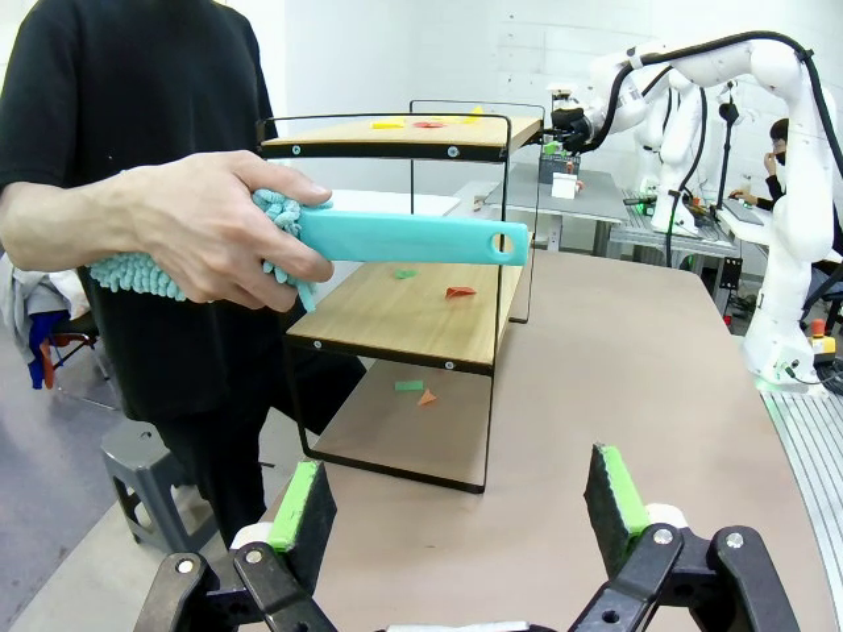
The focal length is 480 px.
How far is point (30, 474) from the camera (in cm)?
138.7
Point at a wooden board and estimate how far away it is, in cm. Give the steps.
Position in the image: (376, 312)
Endpoints: (323, 300), (494, 315)
Apparent span = √((494 − 323)² + (315 − 300)²) = 172 px
Real span ≈ 18.2 cm
Distance from the camera = focal length × real span / apparent span = 480 × 18.2 / 172 = 50.8 cm
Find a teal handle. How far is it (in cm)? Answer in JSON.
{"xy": [340, 236], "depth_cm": 29.5}
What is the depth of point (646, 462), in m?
0.505
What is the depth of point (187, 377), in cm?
58.3
